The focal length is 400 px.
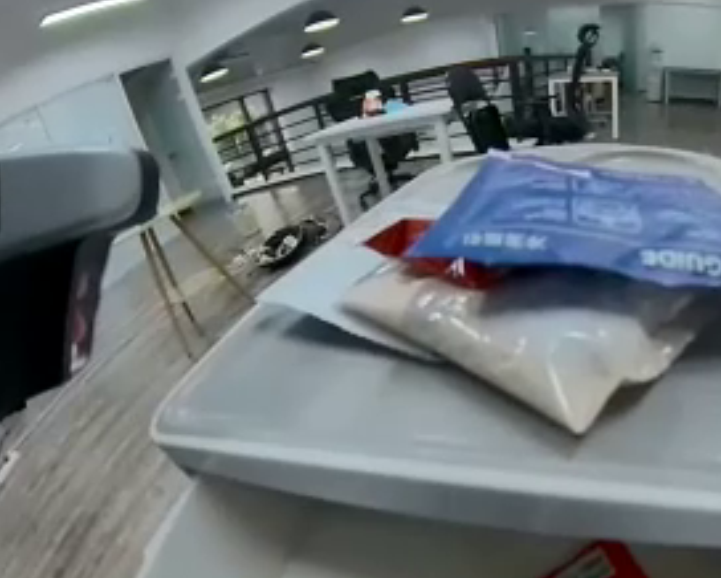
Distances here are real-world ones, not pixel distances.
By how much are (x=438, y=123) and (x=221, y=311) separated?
1.694 meters

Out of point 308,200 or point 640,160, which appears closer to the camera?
point 640,160

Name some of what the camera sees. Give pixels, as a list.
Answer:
- blue packet [600,231]
- tray [486,473]
- pale sachet [536,340]

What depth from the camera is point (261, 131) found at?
240.92 inches

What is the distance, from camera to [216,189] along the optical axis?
605.9cm

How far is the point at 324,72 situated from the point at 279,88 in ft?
2.266

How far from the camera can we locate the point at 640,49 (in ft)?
16.726

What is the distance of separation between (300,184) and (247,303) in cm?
289.7

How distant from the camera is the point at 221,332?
2.453 m

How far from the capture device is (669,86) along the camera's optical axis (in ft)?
16.677

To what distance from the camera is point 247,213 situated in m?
4.810

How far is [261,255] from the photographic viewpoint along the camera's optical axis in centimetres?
311.0

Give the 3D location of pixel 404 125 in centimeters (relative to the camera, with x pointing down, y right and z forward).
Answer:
(-82.6, 18.0, 211.7)

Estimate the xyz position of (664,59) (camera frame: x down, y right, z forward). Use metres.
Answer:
(-3.932, 4.096, 4.938)

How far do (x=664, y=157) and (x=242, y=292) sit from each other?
9.045ft

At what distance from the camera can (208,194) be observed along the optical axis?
612.1 cm
